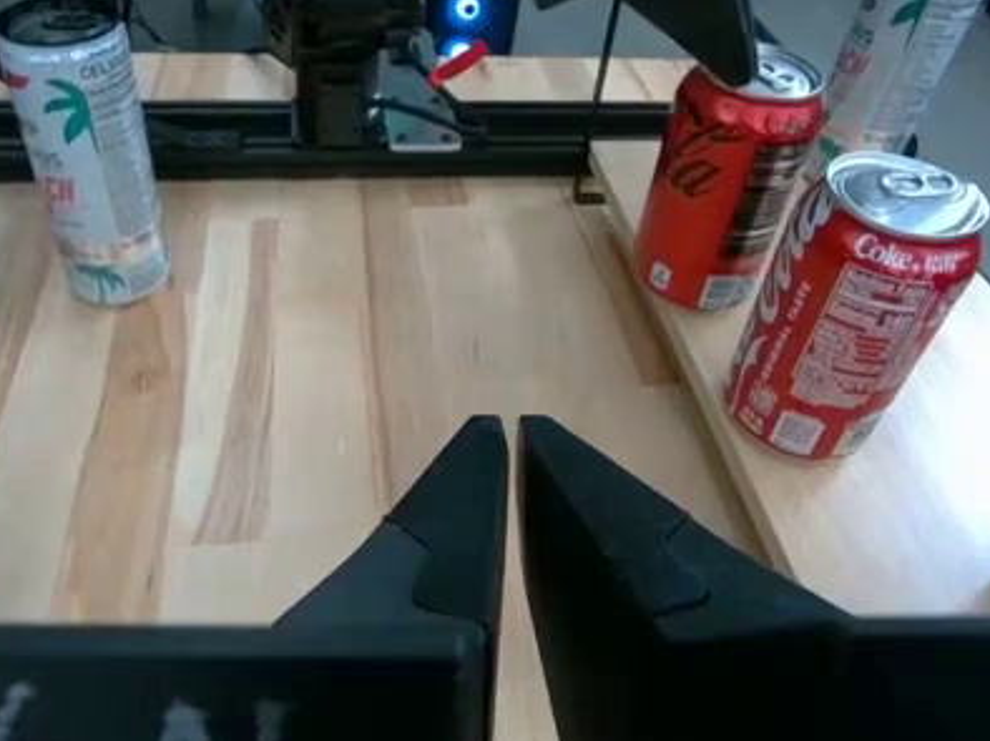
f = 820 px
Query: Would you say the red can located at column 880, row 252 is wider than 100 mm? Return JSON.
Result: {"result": false}
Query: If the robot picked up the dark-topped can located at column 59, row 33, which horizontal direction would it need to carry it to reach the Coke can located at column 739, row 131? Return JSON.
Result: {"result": "right"}
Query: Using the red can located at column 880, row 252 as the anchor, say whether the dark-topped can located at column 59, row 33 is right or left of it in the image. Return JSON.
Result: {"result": "left"}
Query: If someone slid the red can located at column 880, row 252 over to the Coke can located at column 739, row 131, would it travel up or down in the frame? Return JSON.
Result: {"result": "up"}
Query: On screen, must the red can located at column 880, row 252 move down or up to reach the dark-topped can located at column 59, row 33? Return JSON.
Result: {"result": "up"}
